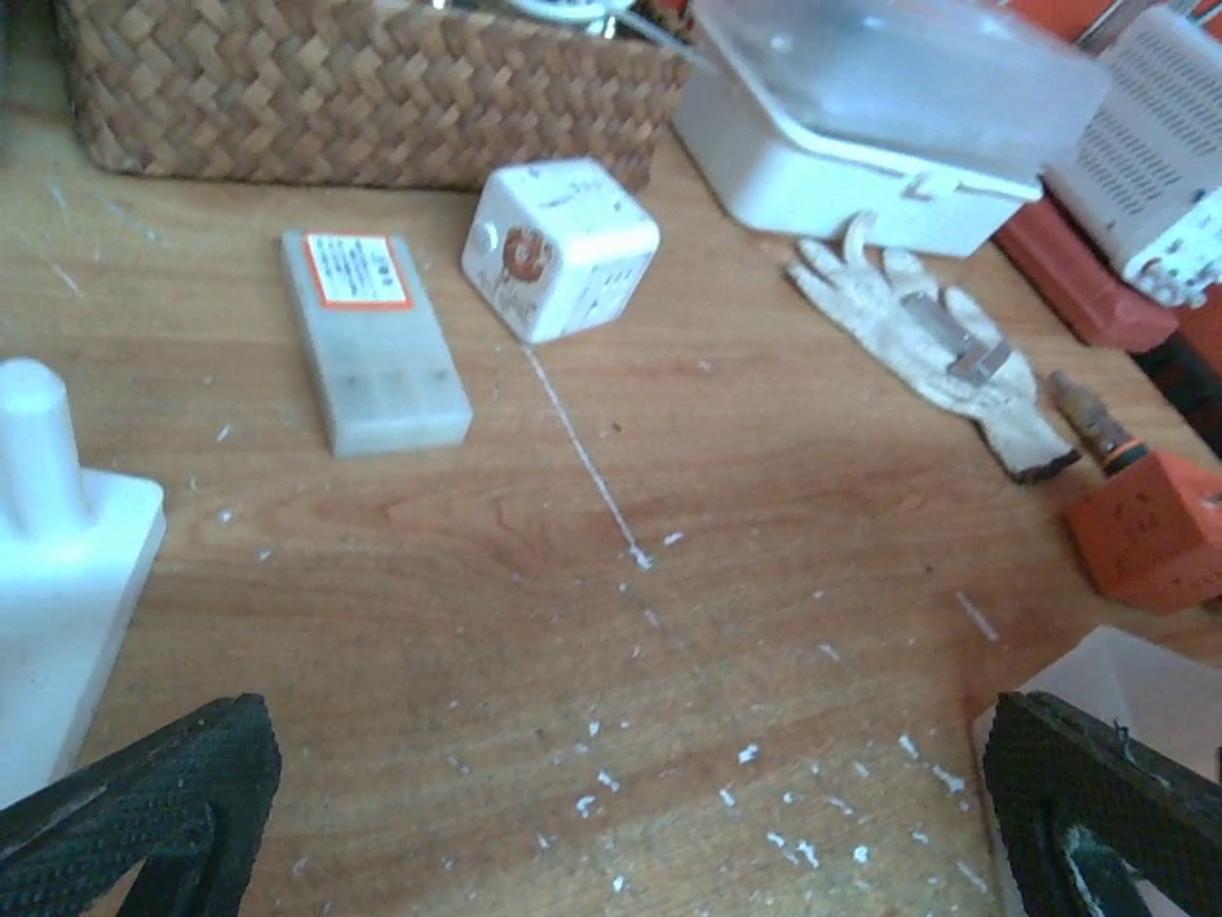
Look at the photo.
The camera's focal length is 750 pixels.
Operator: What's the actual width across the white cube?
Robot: around 8.1 centimetres
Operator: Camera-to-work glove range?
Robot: around 48.4 centimetres
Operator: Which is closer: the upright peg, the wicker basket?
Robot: the upright peg
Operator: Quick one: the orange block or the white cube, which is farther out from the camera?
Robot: the orange block
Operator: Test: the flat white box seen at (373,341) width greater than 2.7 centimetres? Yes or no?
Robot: yes
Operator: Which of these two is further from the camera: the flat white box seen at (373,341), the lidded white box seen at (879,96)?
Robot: the lidded white box
